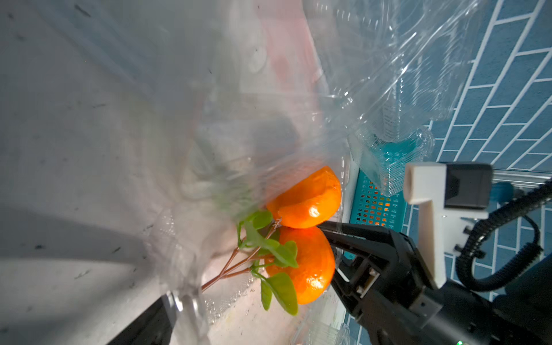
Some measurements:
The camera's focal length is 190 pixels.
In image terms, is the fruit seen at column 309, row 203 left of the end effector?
no
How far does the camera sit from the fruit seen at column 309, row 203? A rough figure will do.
5 inches
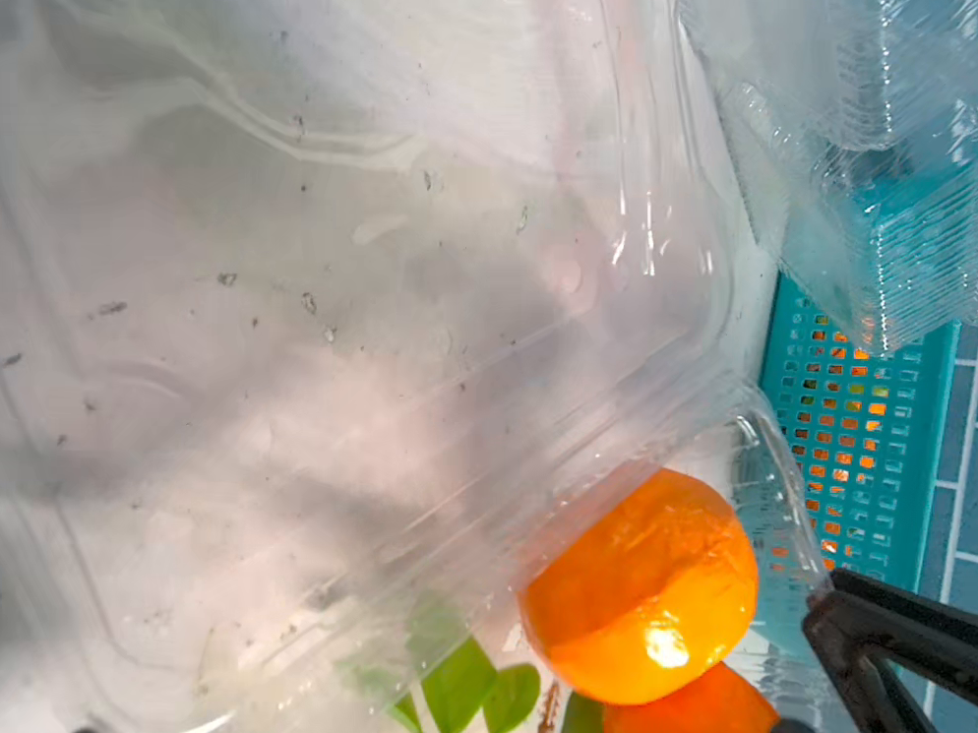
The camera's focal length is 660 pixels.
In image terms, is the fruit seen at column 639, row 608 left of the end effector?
no
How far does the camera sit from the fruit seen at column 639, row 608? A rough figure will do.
6 inches
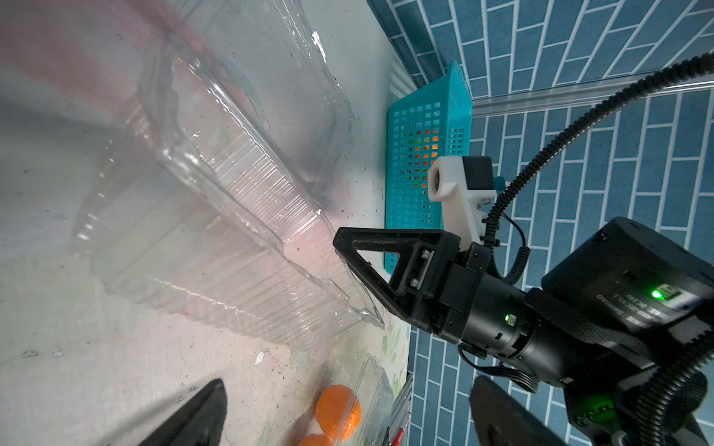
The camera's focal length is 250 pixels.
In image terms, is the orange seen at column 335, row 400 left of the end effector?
yes
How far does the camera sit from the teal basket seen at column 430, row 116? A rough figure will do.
15 inches
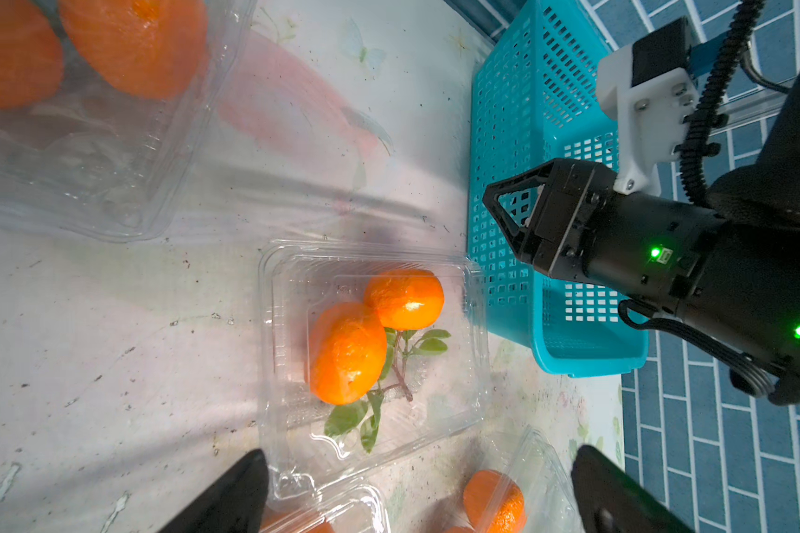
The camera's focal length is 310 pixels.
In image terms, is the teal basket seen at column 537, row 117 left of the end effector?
no
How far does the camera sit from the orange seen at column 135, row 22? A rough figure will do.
6 inches
